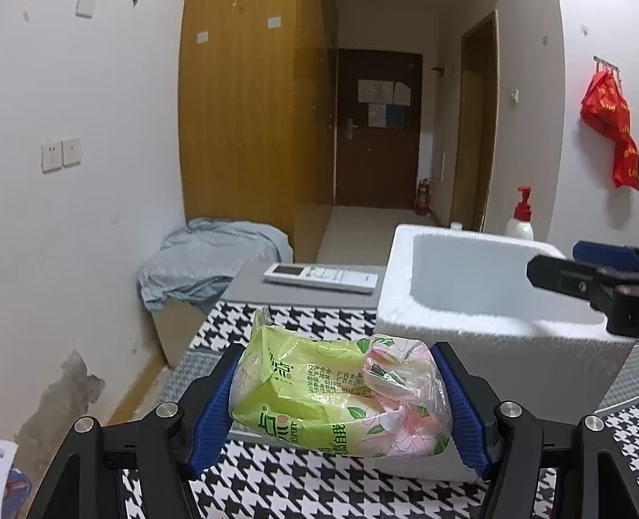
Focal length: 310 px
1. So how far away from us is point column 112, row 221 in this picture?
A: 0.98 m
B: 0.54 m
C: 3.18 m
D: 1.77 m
A: 0.98 m
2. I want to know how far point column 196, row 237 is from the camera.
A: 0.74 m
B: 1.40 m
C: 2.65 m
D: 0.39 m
B: 1.40 m
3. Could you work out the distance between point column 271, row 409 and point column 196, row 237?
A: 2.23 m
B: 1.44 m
B: 1.44 m
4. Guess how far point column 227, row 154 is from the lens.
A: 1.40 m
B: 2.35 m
A: 1.40 m
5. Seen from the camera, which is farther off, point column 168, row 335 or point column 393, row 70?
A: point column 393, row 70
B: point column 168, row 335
A: point column 393, row 70
